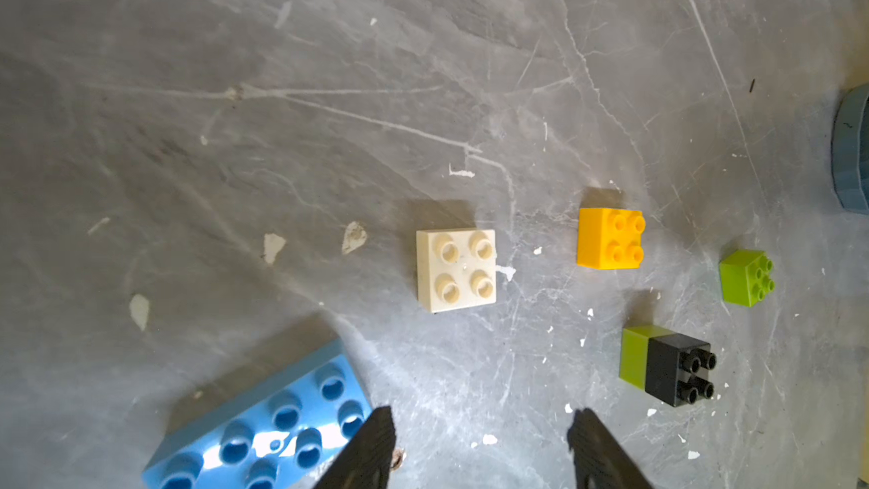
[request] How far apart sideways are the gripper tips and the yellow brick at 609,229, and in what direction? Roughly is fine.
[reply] right: 3 inches
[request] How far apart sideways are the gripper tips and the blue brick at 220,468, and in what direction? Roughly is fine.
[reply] left: 3 inches
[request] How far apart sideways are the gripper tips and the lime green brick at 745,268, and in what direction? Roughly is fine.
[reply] right: 8 inches
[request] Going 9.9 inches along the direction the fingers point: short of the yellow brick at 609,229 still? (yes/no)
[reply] no
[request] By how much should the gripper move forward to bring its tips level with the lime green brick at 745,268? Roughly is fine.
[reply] about 6 inches
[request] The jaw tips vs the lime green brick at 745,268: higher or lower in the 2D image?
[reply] lower
